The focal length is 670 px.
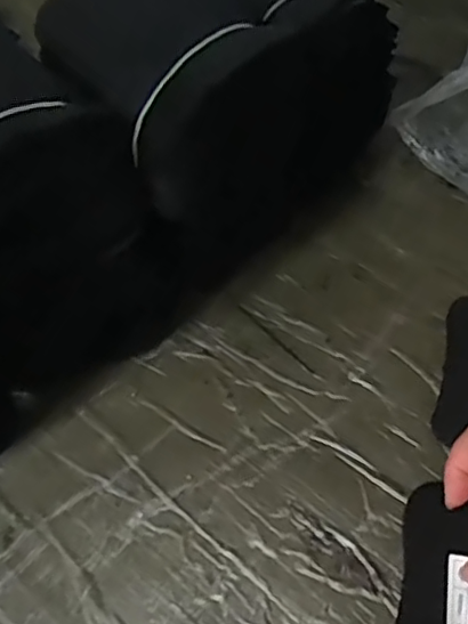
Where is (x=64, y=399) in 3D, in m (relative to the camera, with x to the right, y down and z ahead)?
(-0.108, 0.057, 0.446)

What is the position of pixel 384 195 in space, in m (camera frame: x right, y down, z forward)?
(0.117, -0.090, 0.513)

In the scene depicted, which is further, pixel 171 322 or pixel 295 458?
pixel 171 322

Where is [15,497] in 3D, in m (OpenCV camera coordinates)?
(-0.128, 0.110, 0.413)

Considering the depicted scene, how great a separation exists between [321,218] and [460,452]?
0.234 metres

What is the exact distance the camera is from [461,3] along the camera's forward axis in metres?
0.624

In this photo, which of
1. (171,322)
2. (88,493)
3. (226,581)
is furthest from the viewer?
(171,322)

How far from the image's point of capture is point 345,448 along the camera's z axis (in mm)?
403

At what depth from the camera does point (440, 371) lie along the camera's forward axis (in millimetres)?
422

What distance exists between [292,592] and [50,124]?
0.271m

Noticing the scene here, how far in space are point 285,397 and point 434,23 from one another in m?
0.416

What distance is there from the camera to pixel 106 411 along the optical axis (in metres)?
0.438

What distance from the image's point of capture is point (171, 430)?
1.391ft

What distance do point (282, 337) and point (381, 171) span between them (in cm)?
16.9

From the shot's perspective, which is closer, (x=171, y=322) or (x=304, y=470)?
(x=304, y=470)

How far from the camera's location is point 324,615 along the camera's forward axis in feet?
1.163

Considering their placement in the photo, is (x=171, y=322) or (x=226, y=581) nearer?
(x=226, y=581)

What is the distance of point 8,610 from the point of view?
376 millimetres

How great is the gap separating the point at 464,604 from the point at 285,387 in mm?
166

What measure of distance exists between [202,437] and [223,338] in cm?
7.2

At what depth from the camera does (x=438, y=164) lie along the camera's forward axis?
0.503 metres

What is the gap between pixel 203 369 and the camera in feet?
1.462

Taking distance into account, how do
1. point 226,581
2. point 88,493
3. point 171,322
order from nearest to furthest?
point 226,581 → point 88,493 → point 171,322
